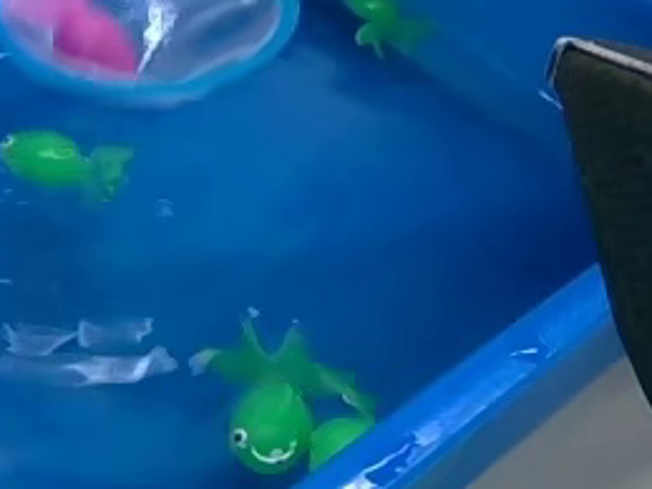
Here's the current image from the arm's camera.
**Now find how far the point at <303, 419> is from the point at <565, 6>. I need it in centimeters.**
14.9

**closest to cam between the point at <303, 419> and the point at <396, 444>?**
point at <396, 444>

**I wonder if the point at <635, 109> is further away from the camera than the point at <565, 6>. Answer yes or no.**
No

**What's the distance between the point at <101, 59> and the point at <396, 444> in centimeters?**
14.2

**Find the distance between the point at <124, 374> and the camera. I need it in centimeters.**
23.5

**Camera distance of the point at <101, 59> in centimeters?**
25.9

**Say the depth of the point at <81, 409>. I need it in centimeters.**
22.6

